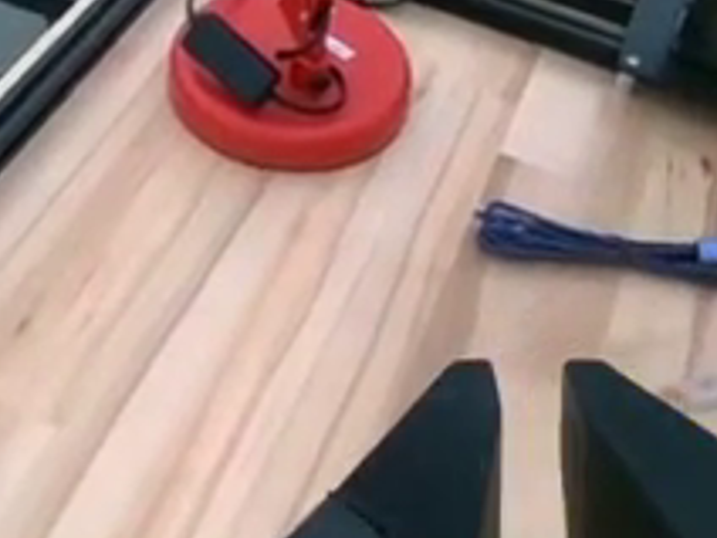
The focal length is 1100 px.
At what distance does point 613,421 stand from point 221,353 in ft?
1.57

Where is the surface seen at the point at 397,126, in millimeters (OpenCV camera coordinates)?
(25, -88, 675)

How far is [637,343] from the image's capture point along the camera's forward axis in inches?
23.45

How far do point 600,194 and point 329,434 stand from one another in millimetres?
245

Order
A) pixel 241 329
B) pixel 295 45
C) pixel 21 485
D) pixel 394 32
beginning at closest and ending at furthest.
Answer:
pixel 21 485 < pixel 241 329 < pixel 295 45 < pixel 394 32

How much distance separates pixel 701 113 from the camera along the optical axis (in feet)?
2.41

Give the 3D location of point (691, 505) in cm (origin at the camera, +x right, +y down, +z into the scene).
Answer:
(2.3, 1.6, 7.4)

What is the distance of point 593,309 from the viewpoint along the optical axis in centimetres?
60.8

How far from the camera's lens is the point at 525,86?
0.73m

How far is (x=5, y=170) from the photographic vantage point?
617 millimetres

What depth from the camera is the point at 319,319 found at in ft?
1.90

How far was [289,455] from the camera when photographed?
0.53 m

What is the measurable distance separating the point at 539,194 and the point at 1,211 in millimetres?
307

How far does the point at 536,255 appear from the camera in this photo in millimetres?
623

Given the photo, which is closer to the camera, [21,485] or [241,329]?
[21,485]

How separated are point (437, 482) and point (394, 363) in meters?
0.49

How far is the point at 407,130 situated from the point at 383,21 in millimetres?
79

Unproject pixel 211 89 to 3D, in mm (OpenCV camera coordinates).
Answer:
(-84, -104, 641)

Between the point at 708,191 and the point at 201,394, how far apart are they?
0.35m

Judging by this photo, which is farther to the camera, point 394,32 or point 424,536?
point 394,32

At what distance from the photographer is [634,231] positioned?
2.140ft

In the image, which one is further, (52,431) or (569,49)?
(569,49)

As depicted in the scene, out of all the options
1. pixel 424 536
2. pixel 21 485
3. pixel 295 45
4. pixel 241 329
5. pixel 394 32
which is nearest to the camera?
pixel 424 536
